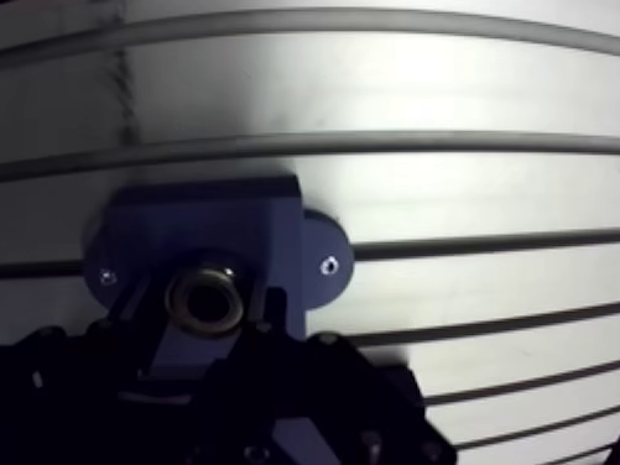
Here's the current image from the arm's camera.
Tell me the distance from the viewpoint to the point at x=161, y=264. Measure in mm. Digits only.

177

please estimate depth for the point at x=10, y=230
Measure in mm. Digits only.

189

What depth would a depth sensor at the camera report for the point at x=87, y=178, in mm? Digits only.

184

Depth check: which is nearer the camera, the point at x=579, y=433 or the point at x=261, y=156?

point at x=261, y=156

